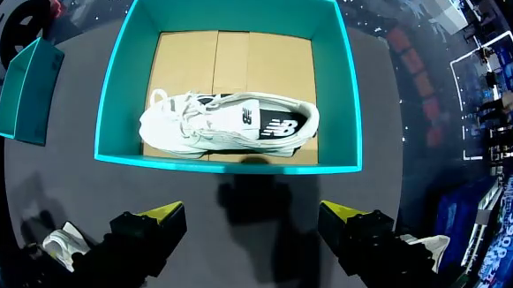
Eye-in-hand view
Jaw opening for the white sneaker at pixel [190, 125]? Roughly is fine.
About 8 centimeters
Tell me the distance from the viewpoint to the white sneaker at pixel [190, 125]. Roughly is fine.
About 26 centimeters
